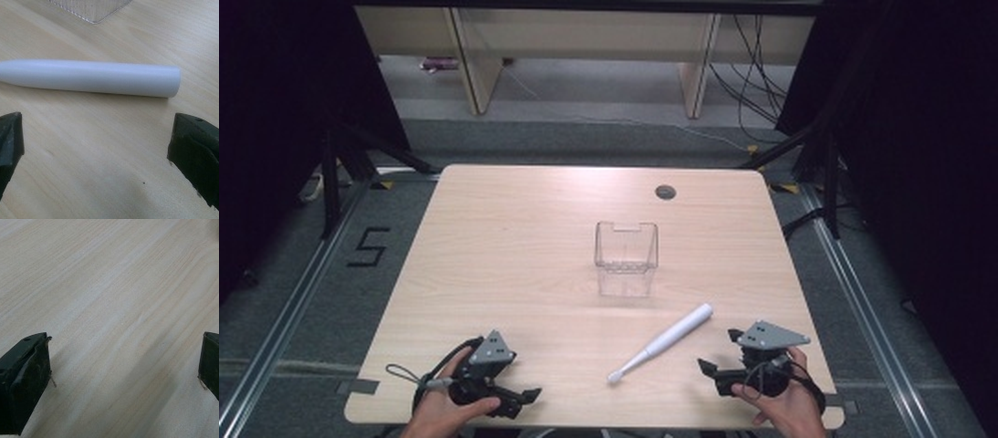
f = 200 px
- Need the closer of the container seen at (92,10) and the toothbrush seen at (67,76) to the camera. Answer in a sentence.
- When the container seen at (92,10) and the toothbrush seen at (67,76) are compared by distance to the camera, the closer is the toothbrush.
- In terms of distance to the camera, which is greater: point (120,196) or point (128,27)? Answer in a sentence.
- Between point (120,196) and point (128,27), the object deeper in the scene is point (128,27).
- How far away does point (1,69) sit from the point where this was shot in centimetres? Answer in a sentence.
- The camera is separated from point (1,69) by 15.5 cm.
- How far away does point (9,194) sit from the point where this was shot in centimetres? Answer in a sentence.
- In this image, the depth of point (9,194) is roughly 12.2 cm.
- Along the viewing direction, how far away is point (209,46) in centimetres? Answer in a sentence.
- From the viewpoint of this photo, point (209,46) is 22.3 cm away.
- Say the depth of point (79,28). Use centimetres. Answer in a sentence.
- From where the picture was taken, point (79,28) is about 22.0 cm away.
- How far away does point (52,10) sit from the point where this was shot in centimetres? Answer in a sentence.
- Point (52,10) lies at roughly 23.6 cm from the camera.
